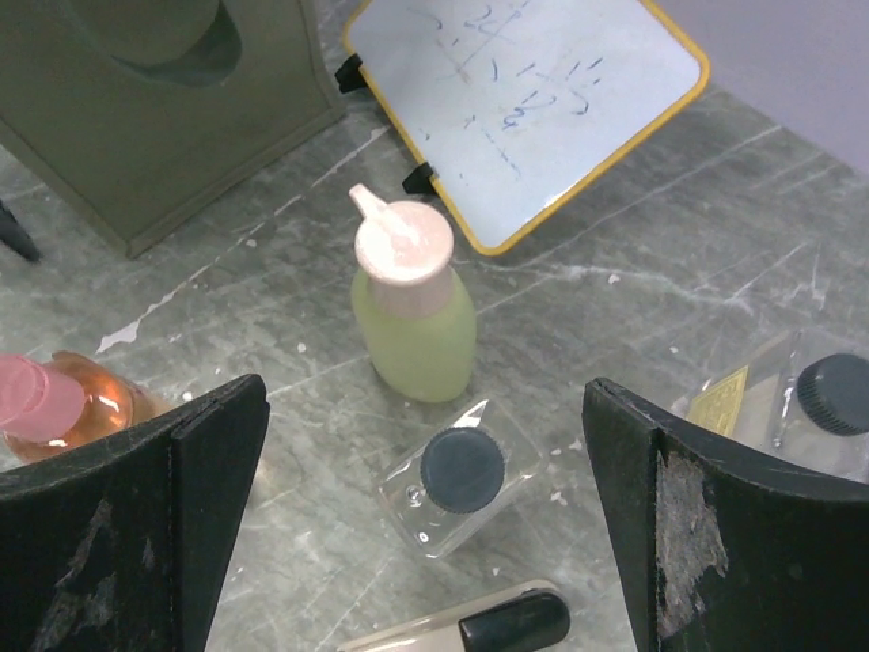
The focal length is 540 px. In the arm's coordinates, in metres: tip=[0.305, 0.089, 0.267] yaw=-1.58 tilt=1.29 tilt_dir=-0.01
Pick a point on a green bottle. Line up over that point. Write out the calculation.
Green bottle: pixel (414, 313)
Going straight down, the gripper lands at: (438, 439)
Error right in the picture: about -0.014 m
Error up in the picture: about 0.072 m
Picture right, in the arm's axes = (cos(yaw), sin(yaw)) = (cos(-1.58), sin(-1.58)) = (-0.009, -1.000)
Picture up, in the arm's axes = (-sin(yaw), cos(yaw)) = (1.000, -0.009)
Move = error right * picture right + error up * picture up = -0.014 * (-0.009, -1.000) + 0.072 * (1.000, -0.009) = (0.072, 0.013) m
Target = tip + move = (0.305, 0.089) + (0.072, 0.013) = (0.377, 0.102) m
Distance to move = sqrt(0.072^2 + 0.013^2) = 0.073 m
Lined up to begin with (within 0.02 m)? 0.073 >= 0.02, so no
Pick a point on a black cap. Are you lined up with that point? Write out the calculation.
Black cap: pixel (834, 383)
Going straight down, the gripper lands at: (438, 439)
Error right in the picture: about 0.178 m
Error up in the picture: about 0.026 m
Picture right, in the arm's axes = (cos(yaw), sin(yaw)) = (cos(-1.58), sin(-1.58)) = (-0.009, -1.000)
Picture up, in the arm's axes = (-sin(yaw), cos(yaw)) = (1.000, -0.009)
Move = error right * picture right + error up * picture up = 0.178 * (-0.009, -1.000) + 0.026 * (1.000, -0.009) = (0.024, -0.178) m
Target = tip + move = (0.305, 0.089) + (0.024, -0.178) = (0.329, -0.089) m
Distance to move = sqrt(0.024^2 + (-0.178)^2) = 0.180 m
Lined up (within 0.02 m)? 0.180 >= 0.02, so no
